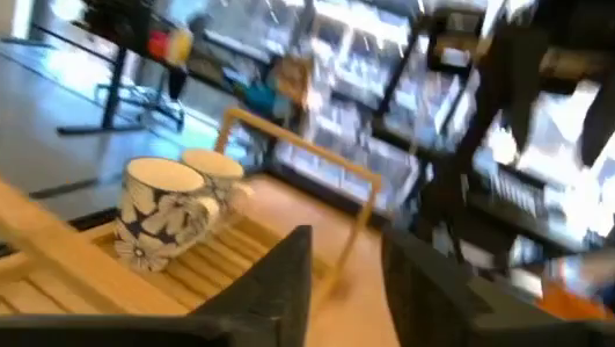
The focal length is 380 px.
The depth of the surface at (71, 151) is 7.9 feet.
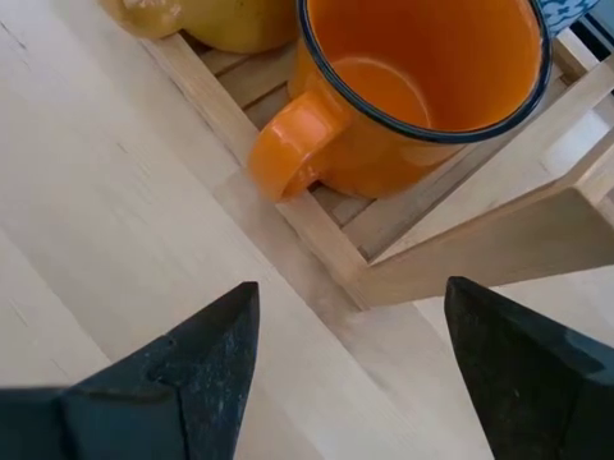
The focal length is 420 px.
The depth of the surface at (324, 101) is 0.5 feet.
